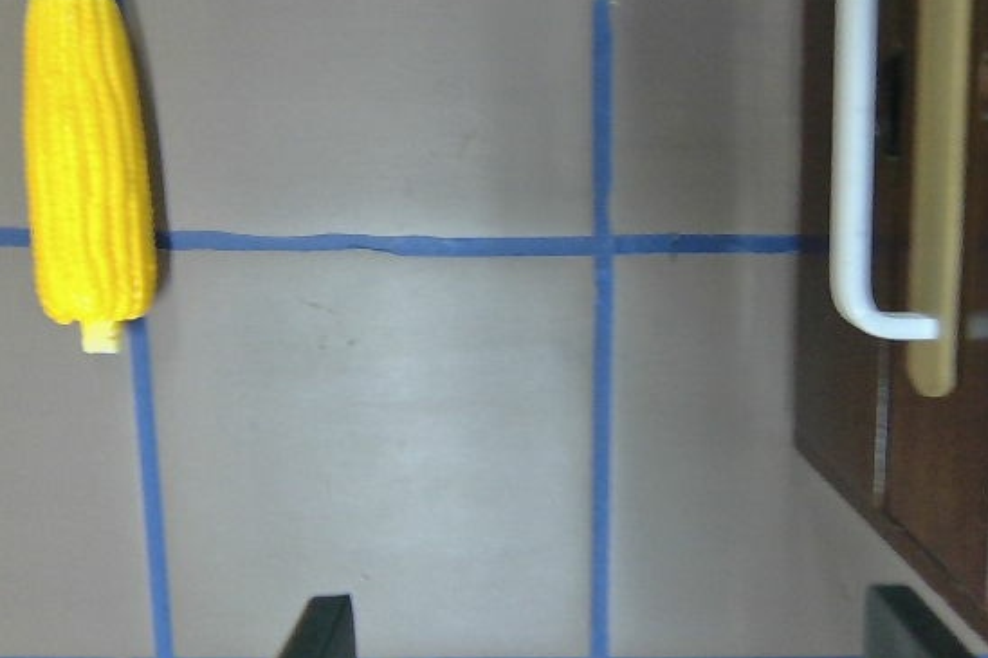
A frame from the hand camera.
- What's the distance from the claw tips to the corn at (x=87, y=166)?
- The corn at (x=87, y=166) lies roughly 0.308 metres from the fingertips.
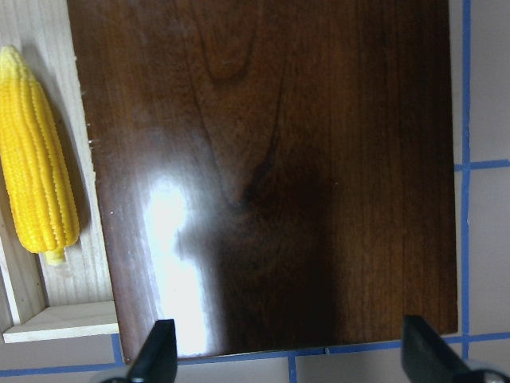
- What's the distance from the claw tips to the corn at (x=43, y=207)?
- The corn at (x=43, y=207) lies roughly 0.269 metres from the fingertips.
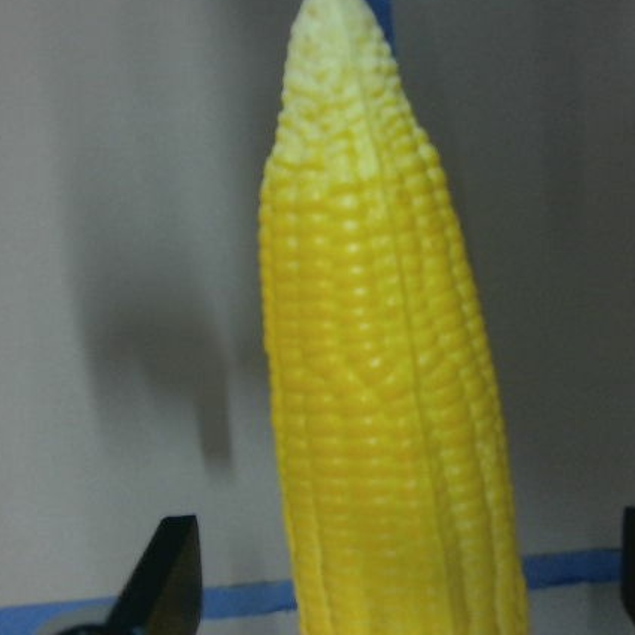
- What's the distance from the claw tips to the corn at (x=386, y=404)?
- The corn at (x=386, y=404) lies roughly 0.048 metres from the fingertips.
